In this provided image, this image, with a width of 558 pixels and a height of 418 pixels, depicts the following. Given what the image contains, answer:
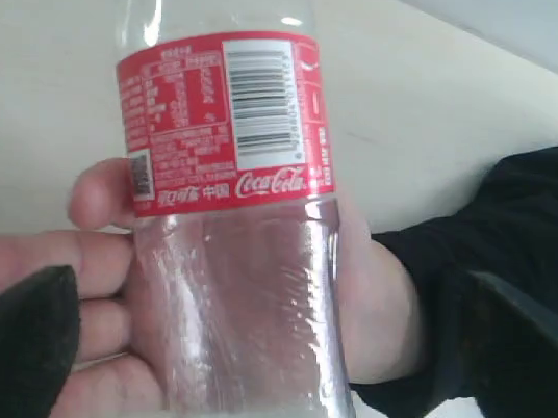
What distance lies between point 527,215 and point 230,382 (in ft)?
0.849

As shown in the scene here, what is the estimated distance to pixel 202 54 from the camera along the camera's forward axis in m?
0.118

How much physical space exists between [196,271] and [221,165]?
2.7 cm

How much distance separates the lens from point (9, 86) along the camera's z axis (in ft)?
0.746

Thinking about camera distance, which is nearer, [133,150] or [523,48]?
[133,150]

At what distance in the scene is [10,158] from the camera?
0.223 meters

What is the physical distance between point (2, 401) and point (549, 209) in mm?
329

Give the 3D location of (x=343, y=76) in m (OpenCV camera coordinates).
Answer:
(0.045, -0.094, 0.358)

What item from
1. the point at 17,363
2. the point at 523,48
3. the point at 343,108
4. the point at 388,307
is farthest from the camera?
the point at 523,48

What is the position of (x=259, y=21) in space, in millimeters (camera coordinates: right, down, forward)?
(-5, -46, 122)

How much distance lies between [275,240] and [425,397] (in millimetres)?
154

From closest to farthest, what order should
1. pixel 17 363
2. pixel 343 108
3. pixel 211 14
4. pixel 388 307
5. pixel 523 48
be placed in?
pixel 17 363
pixel 211 14
pixel 388 307
pixel 343 108
pixel 523 48

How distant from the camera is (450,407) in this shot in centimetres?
35.7

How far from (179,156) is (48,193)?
0.439ft

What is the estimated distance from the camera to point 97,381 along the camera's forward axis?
14.7cm

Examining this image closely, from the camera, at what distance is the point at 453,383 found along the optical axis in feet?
0.787

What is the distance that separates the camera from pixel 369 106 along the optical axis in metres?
0.369

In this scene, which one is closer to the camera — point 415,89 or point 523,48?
point 415,89

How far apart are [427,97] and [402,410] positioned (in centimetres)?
25.3

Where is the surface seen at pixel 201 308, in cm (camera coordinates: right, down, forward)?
(-1.9, 2.4, 12.8)

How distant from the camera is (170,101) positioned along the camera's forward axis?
0.121m

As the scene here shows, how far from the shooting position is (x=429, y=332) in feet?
0.780

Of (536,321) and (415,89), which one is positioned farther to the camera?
(415,89)
